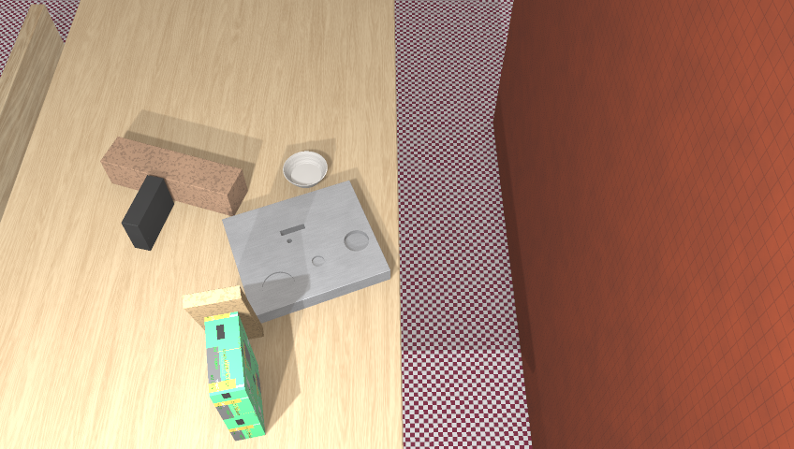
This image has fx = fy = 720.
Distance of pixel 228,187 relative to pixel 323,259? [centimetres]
20 cm
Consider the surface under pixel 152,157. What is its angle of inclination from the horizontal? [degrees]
0°
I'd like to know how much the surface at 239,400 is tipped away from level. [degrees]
90°
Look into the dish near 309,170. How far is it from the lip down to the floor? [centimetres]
2 cm
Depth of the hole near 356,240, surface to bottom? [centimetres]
1 cm
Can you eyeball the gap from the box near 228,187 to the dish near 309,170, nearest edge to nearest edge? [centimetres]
6 cm
